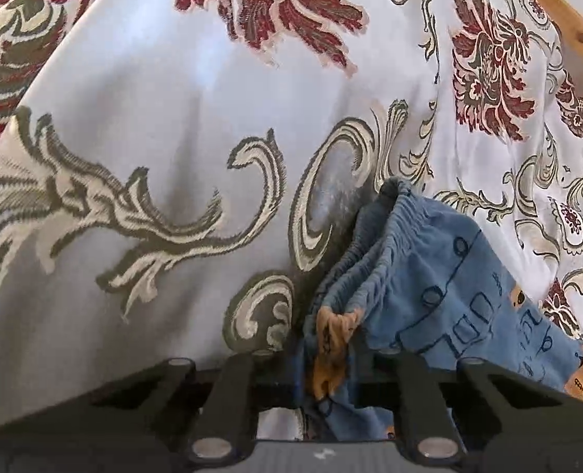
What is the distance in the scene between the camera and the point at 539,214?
0.33 metres

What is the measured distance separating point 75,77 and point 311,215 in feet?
0.33

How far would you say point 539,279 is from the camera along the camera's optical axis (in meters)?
0.28

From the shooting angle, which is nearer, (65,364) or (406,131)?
(65,364)

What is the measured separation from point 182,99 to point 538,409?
121mm

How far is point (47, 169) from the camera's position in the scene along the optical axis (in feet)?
0.23

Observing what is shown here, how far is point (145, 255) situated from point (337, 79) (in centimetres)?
11.3

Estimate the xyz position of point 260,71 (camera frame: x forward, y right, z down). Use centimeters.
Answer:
(13.1, -1.2, -6.0)

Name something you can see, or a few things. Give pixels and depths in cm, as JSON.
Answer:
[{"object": "pants", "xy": [430, 292], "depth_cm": 15.5}, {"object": "bedspread", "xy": [154, 132], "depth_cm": 9.8}]

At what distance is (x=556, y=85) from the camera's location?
402mm

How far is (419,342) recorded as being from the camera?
0.15 meters

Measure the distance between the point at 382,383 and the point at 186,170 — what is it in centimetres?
7.8

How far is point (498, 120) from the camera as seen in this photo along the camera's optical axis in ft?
1.06

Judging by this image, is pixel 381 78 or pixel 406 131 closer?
pixel 381 78

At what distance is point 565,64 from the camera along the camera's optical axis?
469mm

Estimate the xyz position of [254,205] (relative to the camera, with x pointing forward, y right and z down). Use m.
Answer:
(0.128, -0.012, -0.010)

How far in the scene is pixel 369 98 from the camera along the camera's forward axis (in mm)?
175

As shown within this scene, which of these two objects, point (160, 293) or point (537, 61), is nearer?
point (160, 293)
